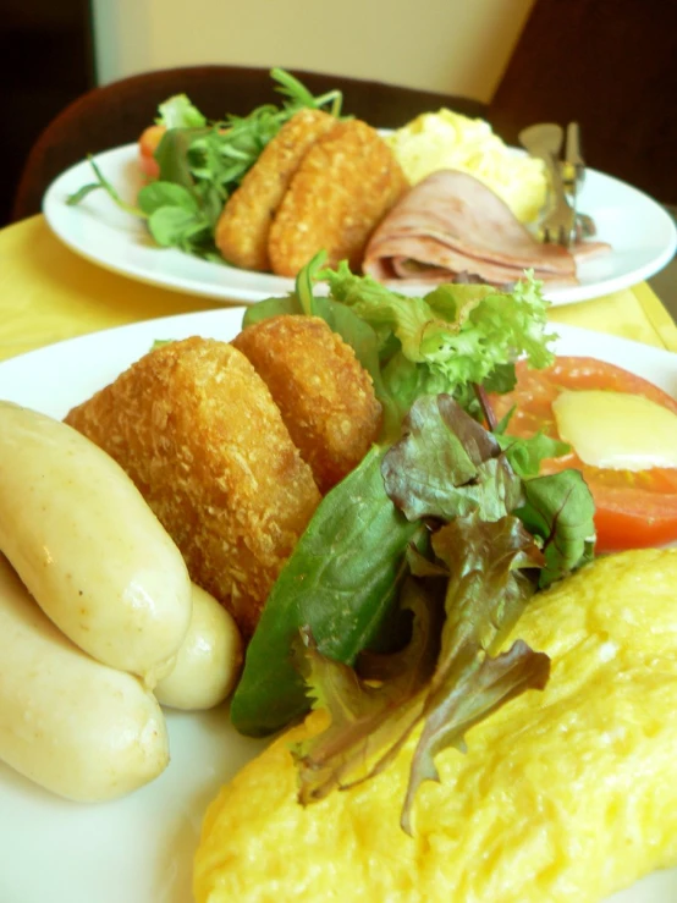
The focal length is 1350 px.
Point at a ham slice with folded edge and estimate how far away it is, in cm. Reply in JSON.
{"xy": [462, 238], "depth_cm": 51.5}
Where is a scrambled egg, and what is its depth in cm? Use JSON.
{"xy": [471, 158], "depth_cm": 59.2}
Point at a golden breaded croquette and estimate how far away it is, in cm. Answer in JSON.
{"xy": [208, 464], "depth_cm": 33.2}
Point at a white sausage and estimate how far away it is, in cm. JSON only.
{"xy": [204, 659], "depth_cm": 31.9}
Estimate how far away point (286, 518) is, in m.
0.333
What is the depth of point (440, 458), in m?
0.327
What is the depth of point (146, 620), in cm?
29.8
